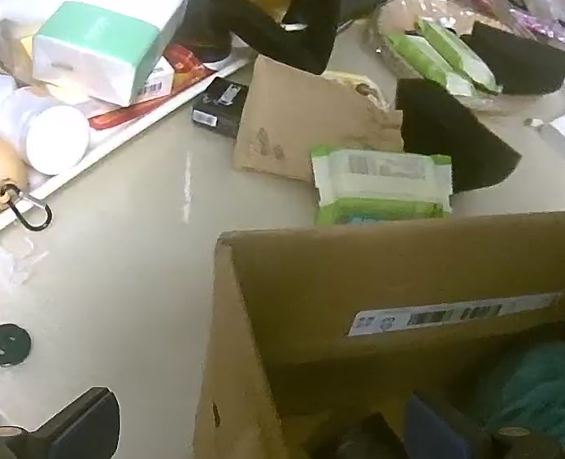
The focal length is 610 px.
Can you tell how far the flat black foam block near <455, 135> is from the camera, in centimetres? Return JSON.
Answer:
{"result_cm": 49.3}
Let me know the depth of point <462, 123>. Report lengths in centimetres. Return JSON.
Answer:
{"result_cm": 49.5}
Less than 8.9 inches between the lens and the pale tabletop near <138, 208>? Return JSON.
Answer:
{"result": false}
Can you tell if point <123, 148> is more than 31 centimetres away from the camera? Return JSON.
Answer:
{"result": true}
